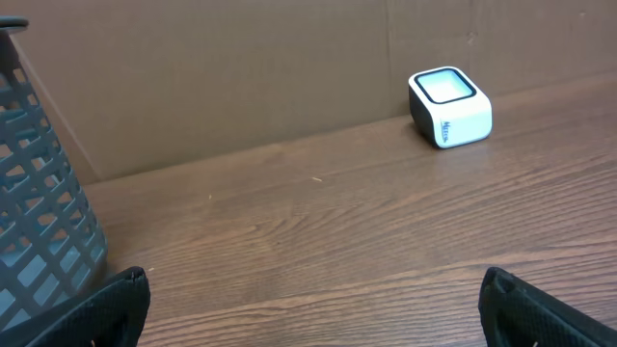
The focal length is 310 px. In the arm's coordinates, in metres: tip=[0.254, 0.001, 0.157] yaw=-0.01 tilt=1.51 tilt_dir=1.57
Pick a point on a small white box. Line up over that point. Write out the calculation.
Small white box: pixel (450, 106)
Where the gripper would land: below the picture
Gap right in the picture ≈ 0.190 m
Gap up in the picture ≈ 0.380 m
Picture right, in the arm's axes = (cos(yaw), sin(yaw)) = (cos(-0.01), sin(-0.01)) = (1.000, -0.010)
Picture up, in the arm's axes = (-sin(yaw), cos(yaw)) = (0.010, 1.000)
Move = gap right * picture right + gap up * picture up = 0.190 * (1.000, -0.010) + 0.380 * (0.010, 1.000) = (0.194, 0.378) m
New position = tip + move = (0.254, 0.001) + (0.194, 0.378) = (0.448, 0.379) m
Distance to move = sqrt(0.194^2 + 0.378^2) = 0.425 m
Lined up to begin with (within 0.02 m)? 0.425 >= 0.02, so no
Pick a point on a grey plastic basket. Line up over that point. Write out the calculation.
Grey plastic basket: pixel (40, 212)
Where the gripper would land: below the picture
Gap right in the picture ≈ -0.256 m
Gap up in the picture ≈ 0.159 m
Picture right, in the arm's axes = (cos(yaw), sin(yaw)) = (cos(-0.01), sin(-0.01)) = (1.000, -0.010)
Picture up, in the arm's axes = (-sin(yaw), cos(yaw)) = (0.010, 1.000)
Move = gap right * picture right + gap up * picture up = -0.256 * (1.000, -0.010) + 0.159 * (0.010, 1.000) = (-0.254, 0.162) m
New position = tip + move = (0.254, 0.001) + (-0.254, 0.162) = (0.000, 0.163) m
Distance to move = sqrt((-0.254)^2 + 0.162^2) = 0.301 m
Lined up to begin with (within 0.02 m)? 0.301 >= 0.02, so no
